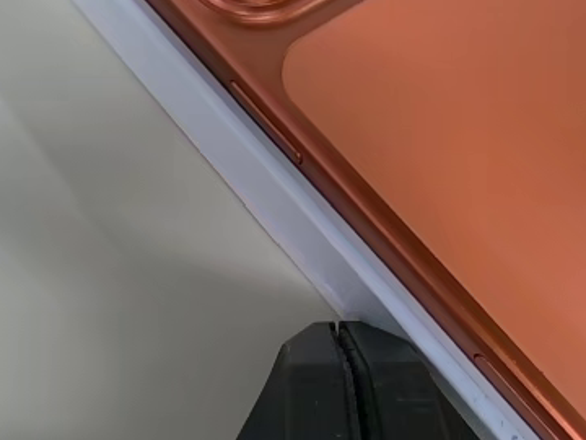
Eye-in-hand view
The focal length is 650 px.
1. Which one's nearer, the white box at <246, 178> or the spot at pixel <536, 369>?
The closer one is the spot at pixel <536, 369>.
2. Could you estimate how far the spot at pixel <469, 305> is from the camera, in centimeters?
Looks like 8.5 centimeters.
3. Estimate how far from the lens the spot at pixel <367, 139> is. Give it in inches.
Estimated at 3.7 inches.
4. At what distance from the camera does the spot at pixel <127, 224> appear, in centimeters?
The depth is 10.9 centimeters.
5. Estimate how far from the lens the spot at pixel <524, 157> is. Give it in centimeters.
It's 9.6 centimeters away.
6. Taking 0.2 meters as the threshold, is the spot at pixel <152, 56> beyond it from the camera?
no
